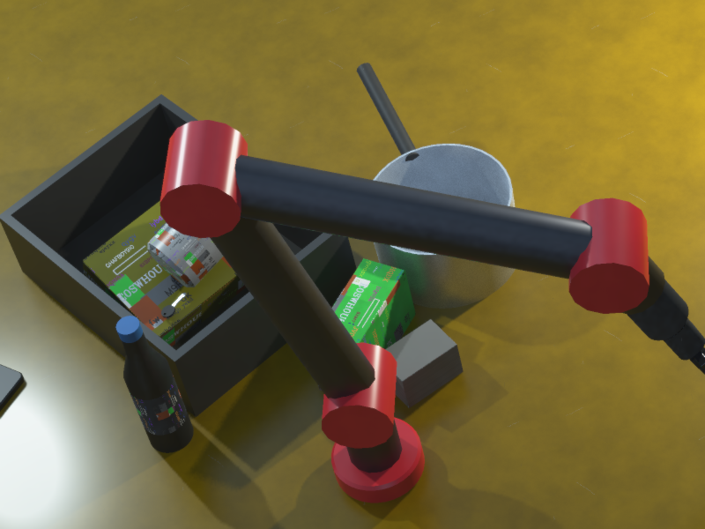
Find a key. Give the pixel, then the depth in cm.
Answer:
(171,309), 300.6 cm

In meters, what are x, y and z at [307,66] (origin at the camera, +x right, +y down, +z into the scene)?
(-0.067, -0.298, 3.381)

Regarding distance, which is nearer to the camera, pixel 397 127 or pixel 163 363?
pixel 163 363

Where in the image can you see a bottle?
(153, 390)

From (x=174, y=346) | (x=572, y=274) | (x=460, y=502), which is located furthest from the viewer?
(x=174, y=346)

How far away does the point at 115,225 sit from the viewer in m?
3.23

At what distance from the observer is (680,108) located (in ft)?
10.46

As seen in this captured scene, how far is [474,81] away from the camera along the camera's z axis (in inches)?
129.78

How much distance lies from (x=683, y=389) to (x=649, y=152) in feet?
1.38

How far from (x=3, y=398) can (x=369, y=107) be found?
2.288 feet

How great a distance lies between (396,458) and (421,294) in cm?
28.0

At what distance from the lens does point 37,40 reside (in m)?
3.53

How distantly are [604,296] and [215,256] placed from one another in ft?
2.20

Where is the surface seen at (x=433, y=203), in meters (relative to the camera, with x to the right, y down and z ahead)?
(0.089, -0.068, 2.475)

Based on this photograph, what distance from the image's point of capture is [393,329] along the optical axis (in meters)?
2.97

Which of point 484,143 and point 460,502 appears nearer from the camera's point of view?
point 460,502

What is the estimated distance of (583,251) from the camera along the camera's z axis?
2.49 meters

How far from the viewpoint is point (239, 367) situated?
2988 millimetres

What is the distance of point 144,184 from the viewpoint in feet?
10.74
